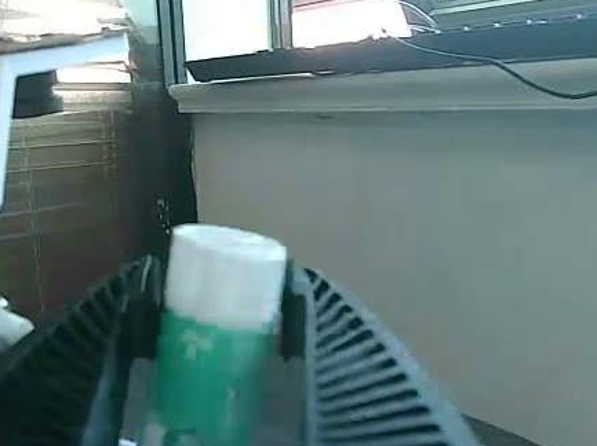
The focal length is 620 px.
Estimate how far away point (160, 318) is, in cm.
12.1
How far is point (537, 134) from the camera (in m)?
0.410
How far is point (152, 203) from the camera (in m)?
0.740
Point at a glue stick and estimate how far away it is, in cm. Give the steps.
Location: (225, 278)
Edge pixels: (158, 354), (261, 371)
Size in the image = √((261 - 158)² + (371 - 354)²) = 104 px
Physical size ≈ 2.0 cm
Depth = focal length × physical size / size in the image = 620 × 2.0 / 104 = 11.9 cm
